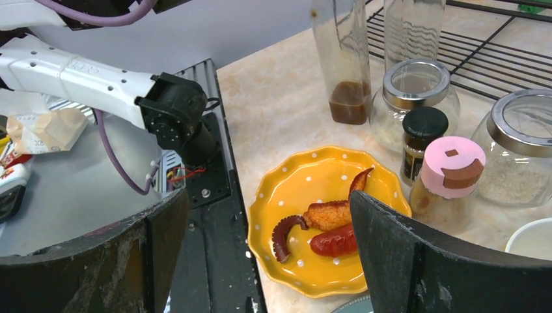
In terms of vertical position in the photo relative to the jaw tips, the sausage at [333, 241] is further down.
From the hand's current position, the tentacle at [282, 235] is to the right.
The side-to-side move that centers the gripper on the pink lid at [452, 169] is 154mm right.
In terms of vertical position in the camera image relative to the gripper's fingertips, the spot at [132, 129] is further up.
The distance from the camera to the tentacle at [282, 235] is 340mm.
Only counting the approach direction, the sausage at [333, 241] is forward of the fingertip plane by 46mm.
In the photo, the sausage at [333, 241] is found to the right of the gripper.
